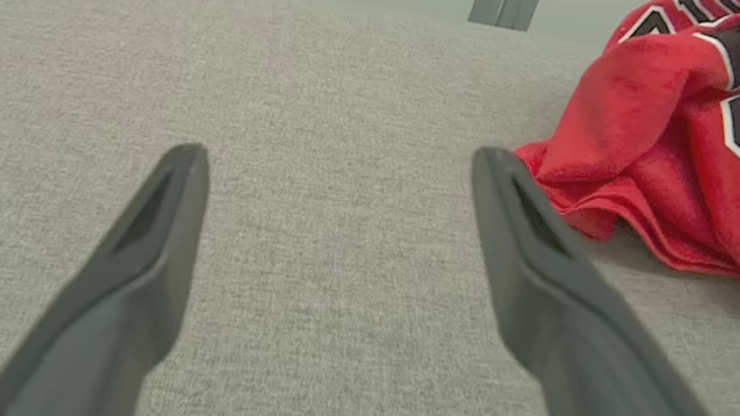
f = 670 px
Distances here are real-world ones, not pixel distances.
Distance (the point at (33, 401), the point at (548, 235)): 6.3 centimetres
nearest to cam (the point at (33, 401)|the point at (440, 56)): The point at (33, 401)
the point at (242, 359) depth: 21.7 centimetres
depth reading for the point at (93, 49): 33.2 centimetres
